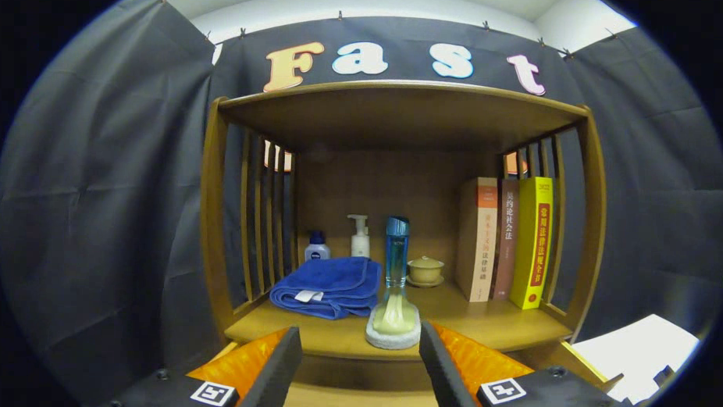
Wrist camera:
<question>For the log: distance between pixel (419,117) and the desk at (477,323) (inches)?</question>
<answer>17.1</answer>
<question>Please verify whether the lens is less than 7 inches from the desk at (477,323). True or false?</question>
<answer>false</answer>
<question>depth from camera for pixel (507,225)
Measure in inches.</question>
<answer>18.5</answer>
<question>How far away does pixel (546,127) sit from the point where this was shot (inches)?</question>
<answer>14.9</answer>
